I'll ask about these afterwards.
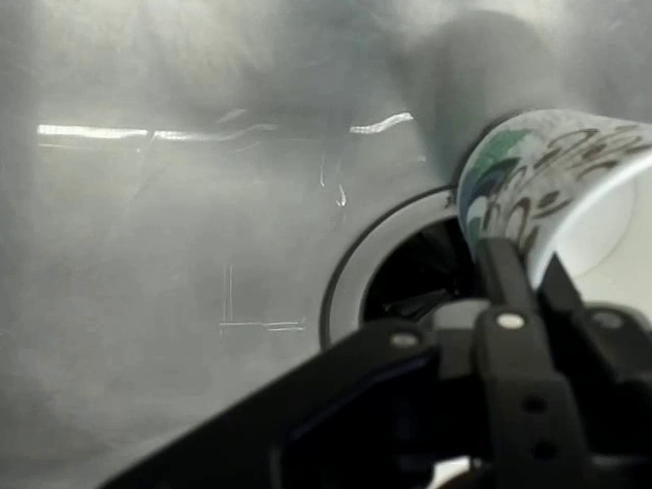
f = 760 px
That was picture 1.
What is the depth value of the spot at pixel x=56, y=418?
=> 11.7 inches.
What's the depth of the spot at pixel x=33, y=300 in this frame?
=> That's 10.8 inches.
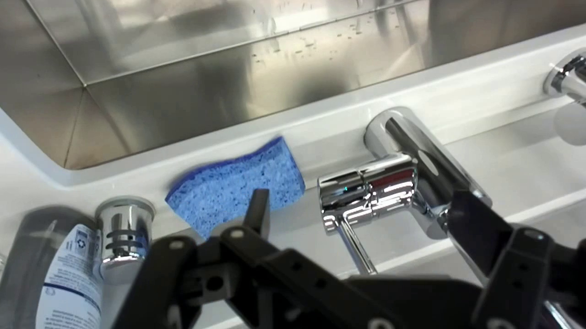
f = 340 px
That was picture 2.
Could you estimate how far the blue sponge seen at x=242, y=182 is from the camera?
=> 11.3 inches.
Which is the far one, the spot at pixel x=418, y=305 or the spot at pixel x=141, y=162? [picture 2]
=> I think the spot at pixel x=141, y=162.
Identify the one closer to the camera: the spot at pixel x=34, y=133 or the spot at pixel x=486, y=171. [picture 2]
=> I'd say the spot at pixel x=34, y=133.
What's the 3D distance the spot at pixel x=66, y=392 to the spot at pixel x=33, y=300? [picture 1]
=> Best guess: 1.6 inches.
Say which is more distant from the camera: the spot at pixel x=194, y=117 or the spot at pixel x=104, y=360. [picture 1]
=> The spot at pixel x=104, y=360 is more distant.
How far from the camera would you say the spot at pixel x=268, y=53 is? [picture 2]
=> The camera is 15.8 inches from the spot at pixel x=268, y=53.
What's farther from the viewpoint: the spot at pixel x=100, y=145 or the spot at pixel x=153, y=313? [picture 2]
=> The spot at pixel x=100, y=145 lies farther out.
